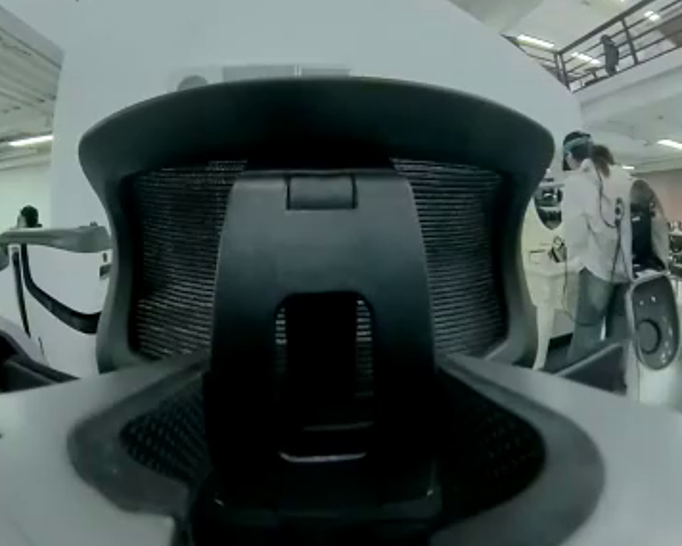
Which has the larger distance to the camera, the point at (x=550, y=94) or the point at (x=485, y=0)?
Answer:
The more distant is the point at (x=485, y=0).
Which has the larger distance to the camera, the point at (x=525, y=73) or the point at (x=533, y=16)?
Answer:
The more distant is the point at (x=533, y=16).
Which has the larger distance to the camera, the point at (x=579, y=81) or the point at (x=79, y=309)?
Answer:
The more distant is the point at (x=579, y=81).
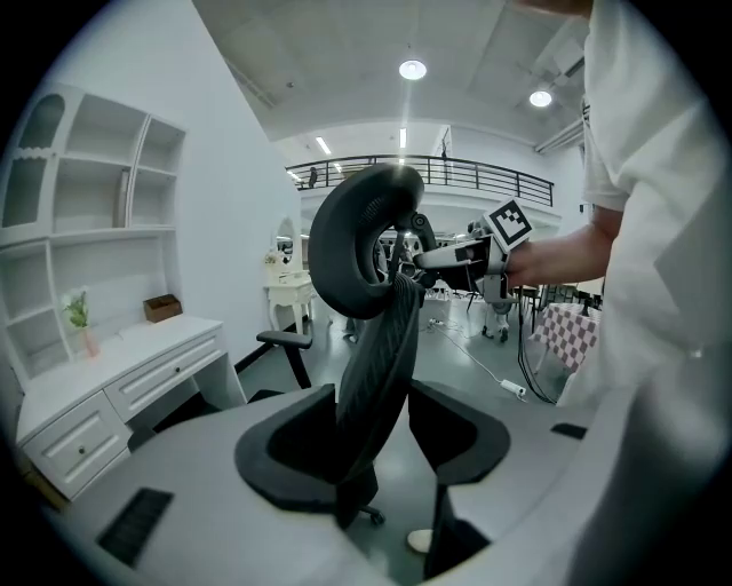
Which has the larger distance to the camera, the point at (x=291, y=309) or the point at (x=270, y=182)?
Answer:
The more distant is the point at (x=291, y=309).
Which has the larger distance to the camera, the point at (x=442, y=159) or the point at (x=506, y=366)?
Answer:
The more distant is the point at (x=442, y=159).
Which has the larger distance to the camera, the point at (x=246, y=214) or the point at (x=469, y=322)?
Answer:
The more distant is the point at (x=469, y=322).
